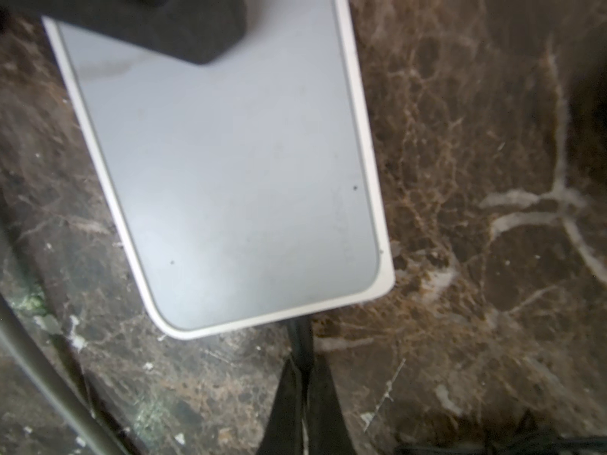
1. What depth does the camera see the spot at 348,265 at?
6.8 cm.
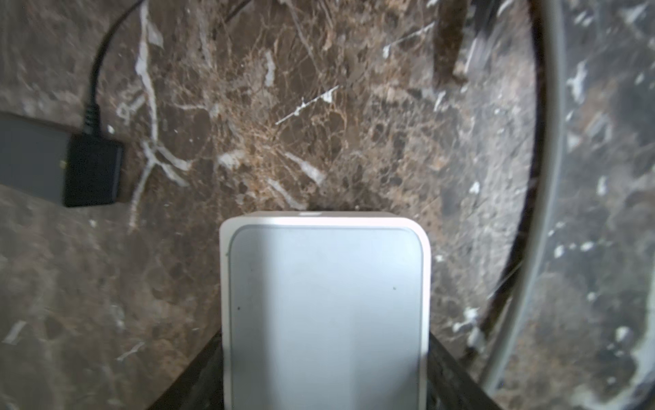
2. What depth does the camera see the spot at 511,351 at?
10.6 cm.
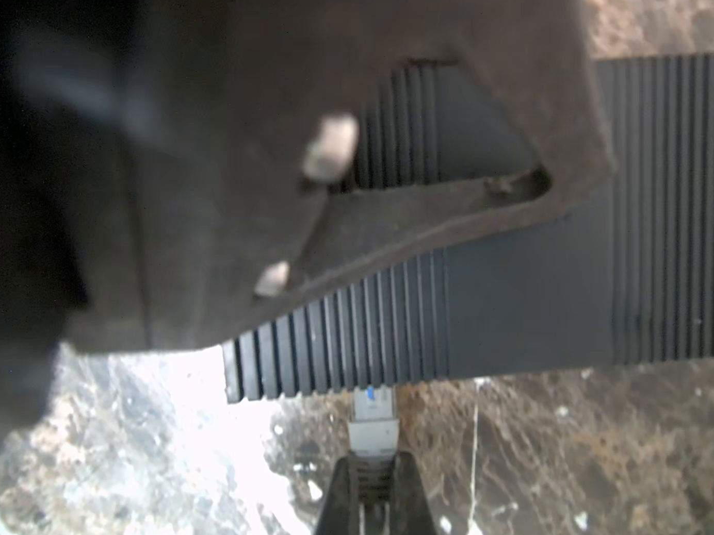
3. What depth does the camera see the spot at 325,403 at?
10.5 cm.
